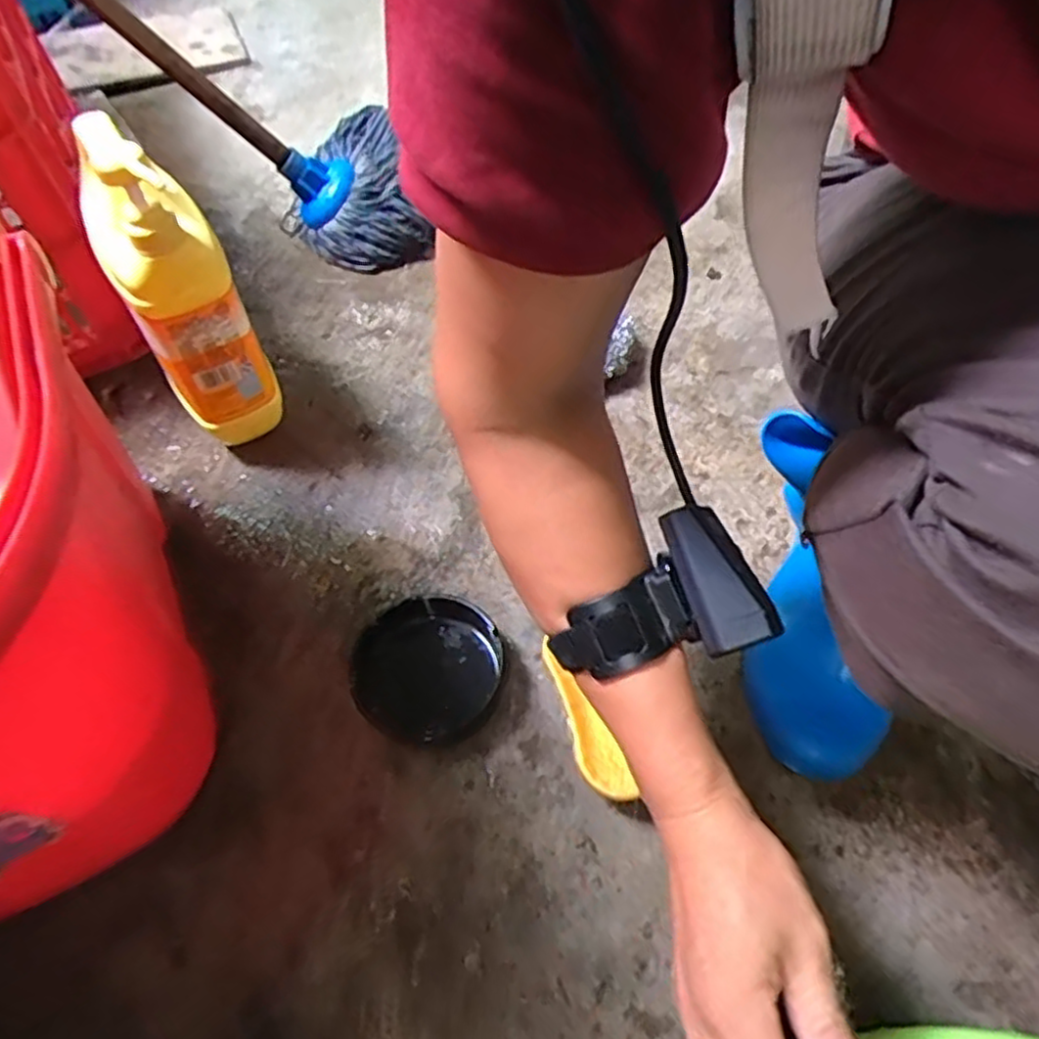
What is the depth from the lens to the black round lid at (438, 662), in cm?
49.4
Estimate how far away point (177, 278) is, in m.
0.50
